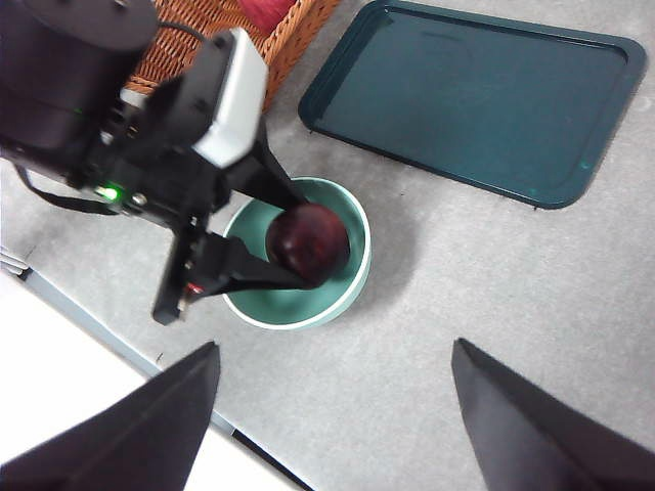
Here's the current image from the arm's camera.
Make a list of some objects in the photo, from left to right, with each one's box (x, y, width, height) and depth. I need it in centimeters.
1. brown wicker basket: [127, 0, 212, 108]; 53.0 cm
2. mint green bowl: [223, 177, 149, 152]; 35.7 cm
3. dark green tray: [299, 1, 347, 207]; 37.8 cm

